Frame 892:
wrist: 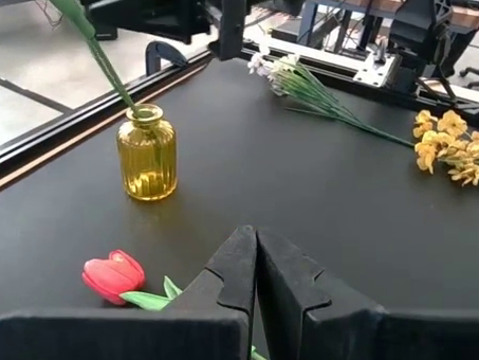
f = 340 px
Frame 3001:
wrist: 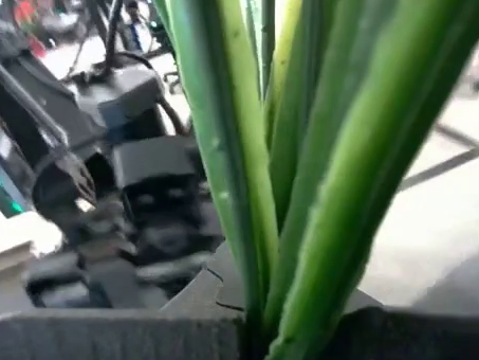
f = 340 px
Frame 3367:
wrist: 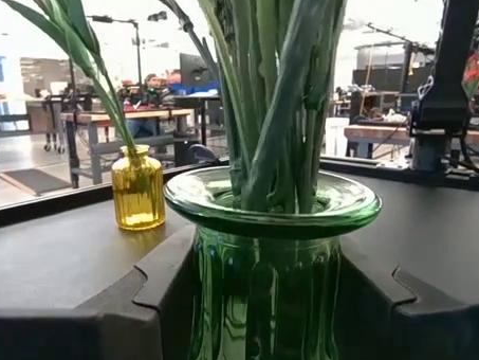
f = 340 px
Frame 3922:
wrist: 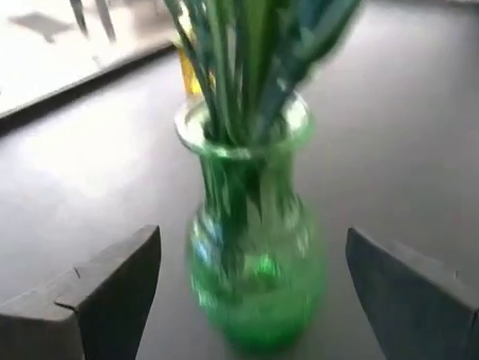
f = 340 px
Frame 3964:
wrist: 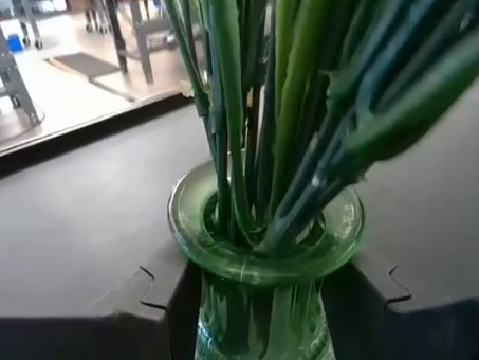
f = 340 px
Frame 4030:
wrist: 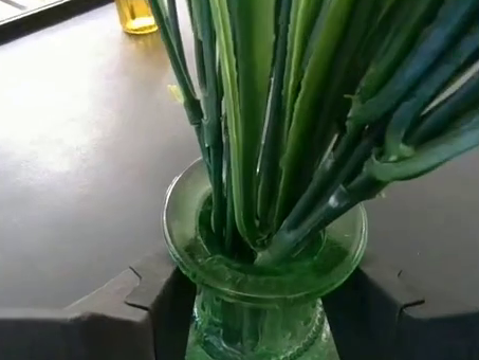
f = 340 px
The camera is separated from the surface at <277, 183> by 7 cm.
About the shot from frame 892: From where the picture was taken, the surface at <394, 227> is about 39 cm away.
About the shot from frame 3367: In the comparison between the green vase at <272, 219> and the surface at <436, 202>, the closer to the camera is the green vase at <272, 219>.
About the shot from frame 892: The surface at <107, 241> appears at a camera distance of 33 cm.
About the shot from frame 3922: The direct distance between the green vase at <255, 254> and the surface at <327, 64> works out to 36 cm.
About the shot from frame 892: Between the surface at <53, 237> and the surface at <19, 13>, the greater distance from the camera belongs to the surface at <19, 13>.
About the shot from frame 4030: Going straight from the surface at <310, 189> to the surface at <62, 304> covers 19 cm.
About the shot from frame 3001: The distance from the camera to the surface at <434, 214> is 167 cm.
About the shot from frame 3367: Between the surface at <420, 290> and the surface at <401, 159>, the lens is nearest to the surface at <420, 290>.
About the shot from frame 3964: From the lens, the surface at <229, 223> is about 9 cm away.
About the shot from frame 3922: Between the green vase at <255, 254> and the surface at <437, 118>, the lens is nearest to the green vase at <255, 254>.
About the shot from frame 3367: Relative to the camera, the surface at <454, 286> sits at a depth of 25 cm.
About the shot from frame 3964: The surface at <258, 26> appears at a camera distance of 7 cm.
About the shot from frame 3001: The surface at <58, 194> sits 56 cm from the camera.
